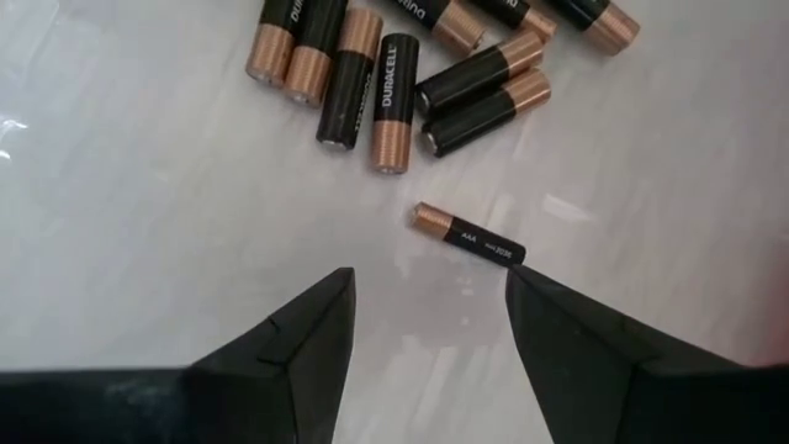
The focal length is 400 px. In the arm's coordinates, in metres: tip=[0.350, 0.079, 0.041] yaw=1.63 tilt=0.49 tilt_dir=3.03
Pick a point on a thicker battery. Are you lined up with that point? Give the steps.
Thicker battery: at (311, 47)
Where the gripper would land: (411, 282)
Offset right in the picture ≈ -0.037 m
Offset up in the picture ≈ 0.079 m
Picture right, in the arm's axes = (cos(yaw), sin(yaw)) = (cos(1.63), sin(1.63)) = (-0.059, 0.998)
Picture up, in the arm's axes = (-sin(yaw), cos(yaw)) = (-0.998, -0.059)
Move = offset right * picture right + offset up * picture up = -0.037 * (-0.059, 0.998) + 0.079 * (-0.998, -0.059) = (-0.077, -0.042) m
Goal = tip + move = (0.350, 0.079) + (-0.077, -0.042) = (0.273, 0.037) m
Distance to move = sqrt((-0.077)^2 + (-0.042)^2) = 0.088 m
Lined up (within 0.02 m)? 0.088 >= 0.02, so no
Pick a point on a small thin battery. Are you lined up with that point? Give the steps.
Small thin battery: at (441, 226)
Where the gripper would land: (411, 282)
Offset right in the picture ≈ 0.010 m
Offset up in the picture ≈ 0.019 m
Picture right, in the arm's axes = (cos(yaw), sin(yaw)) = (cos(1.63), sin(1.63)) = (-0.059, 0.998)
Picture up, in the arm's axes = (-sin(yaw), cos(yaw)) = (-0.998, -0.059)
Move = offset right * picture right + offset up * picture up = 0.010 * (-0.059, 0.998) + 0.019 * (-0.998, -0.059) = (-0.020, 0.009) m
Goal = tip + move = (0.350, 0.079) + (-0.020, 0.009) = (0.330, 0.088) m
Distance to move = sqrt((-0.020)^2 + 0.009^2) = 0.022 m
Lined up (within 0.02 m)? 0.022 >= 0.02, so no
